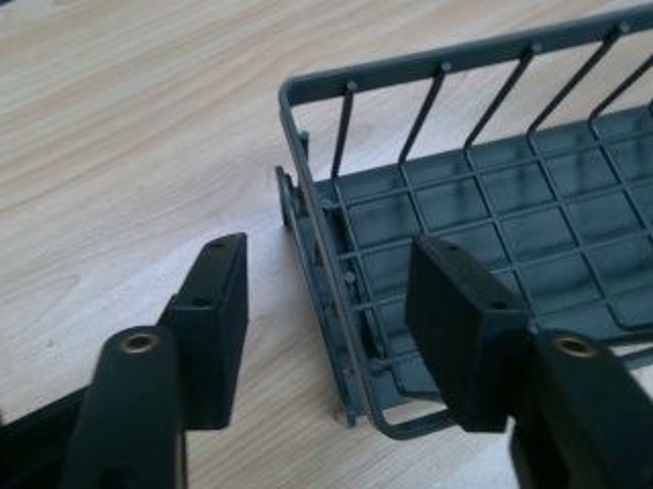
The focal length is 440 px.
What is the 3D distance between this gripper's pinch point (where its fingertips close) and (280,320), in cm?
9.2

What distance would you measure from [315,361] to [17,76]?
0.726ft

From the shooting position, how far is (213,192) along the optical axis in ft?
0.710

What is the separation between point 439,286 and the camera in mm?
89

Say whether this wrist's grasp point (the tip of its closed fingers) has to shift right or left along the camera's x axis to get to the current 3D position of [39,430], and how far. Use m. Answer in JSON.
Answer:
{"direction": "left", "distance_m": 0.039}

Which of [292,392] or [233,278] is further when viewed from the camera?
[292,392]

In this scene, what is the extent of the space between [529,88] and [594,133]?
0.040m

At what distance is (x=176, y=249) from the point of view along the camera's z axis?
206 millimetres

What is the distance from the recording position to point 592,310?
0.697 ft

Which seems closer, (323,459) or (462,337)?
(462,337)

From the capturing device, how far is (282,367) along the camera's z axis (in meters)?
0.193

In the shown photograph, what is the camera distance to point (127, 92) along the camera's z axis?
0.230 m

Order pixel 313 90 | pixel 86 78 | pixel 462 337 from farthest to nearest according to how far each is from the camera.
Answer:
pixel 86 78, pixel 313 90, pixel 462 337

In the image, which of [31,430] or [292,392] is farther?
[292,392]

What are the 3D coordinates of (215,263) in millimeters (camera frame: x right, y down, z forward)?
(-23, 4, 88)

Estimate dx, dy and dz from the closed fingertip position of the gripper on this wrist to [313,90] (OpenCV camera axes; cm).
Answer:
(-0.3, -5.0, 0.8)

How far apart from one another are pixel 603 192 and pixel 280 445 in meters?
0.195

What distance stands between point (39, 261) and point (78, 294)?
0.026 m

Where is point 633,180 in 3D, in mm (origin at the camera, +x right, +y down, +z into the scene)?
(153, -32, 236)

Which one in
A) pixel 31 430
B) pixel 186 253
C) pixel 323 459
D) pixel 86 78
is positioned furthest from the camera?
pixel 86 78

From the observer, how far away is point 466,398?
7.9 centimetres

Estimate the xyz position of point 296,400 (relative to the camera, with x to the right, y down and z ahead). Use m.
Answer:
(-0.013, 0.067, 0.189)

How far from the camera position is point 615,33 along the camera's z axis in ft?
0.452

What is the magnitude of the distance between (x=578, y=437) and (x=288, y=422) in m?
0.148

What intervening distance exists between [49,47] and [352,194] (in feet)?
0.622

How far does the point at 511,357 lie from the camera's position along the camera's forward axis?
0.076m

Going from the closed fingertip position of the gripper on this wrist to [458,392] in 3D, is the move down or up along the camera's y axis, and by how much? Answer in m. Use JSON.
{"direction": "down", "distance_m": 0.019}
